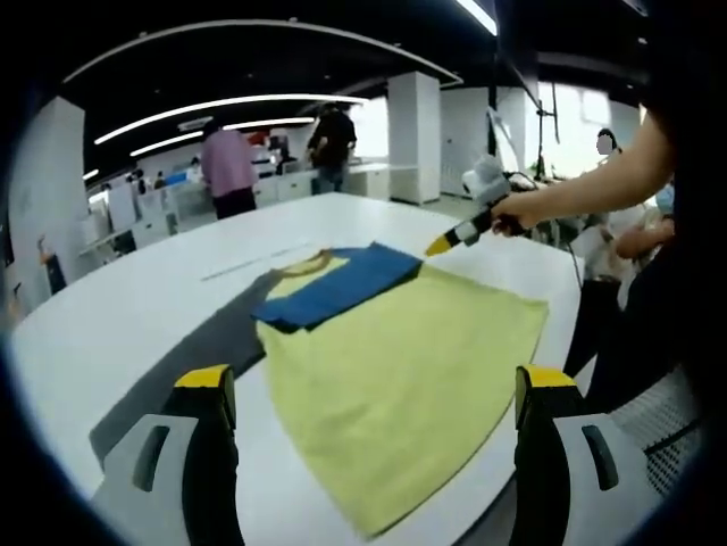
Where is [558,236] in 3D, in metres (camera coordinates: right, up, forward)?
(1.527, 0.259, 1.564)

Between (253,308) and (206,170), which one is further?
(206,170)

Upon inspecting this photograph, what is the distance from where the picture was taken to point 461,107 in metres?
4.06

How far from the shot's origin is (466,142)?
4300mm

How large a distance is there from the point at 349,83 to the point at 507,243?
5.45 meters

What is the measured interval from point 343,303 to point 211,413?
10.71 inches

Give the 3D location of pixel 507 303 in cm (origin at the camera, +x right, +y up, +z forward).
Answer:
(20.2, -5.4, 32.4)

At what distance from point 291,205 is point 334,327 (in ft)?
2.85

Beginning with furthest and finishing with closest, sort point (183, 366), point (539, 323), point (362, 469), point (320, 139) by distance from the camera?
point (320, 139) → point (539, 323) → point (183, 366) → point (362, 469)

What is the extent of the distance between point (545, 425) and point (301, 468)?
0.18 m

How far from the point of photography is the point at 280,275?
16.51 inches

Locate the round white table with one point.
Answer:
(125, 307)

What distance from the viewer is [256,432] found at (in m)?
0.16

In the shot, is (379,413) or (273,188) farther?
(273,188)

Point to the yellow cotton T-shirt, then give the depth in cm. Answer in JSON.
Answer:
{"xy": [398, 375], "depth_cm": 22.7}

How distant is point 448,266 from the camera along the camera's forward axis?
44.0cm

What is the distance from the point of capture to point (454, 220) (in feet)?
2.38

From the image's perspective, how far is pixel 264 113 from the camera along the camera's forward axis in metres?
4.78

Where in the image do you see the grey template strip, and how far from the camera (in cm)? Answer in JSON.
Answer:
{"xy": [203, 353], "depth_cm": 24.1}

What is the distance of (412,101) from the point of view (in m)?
3.70
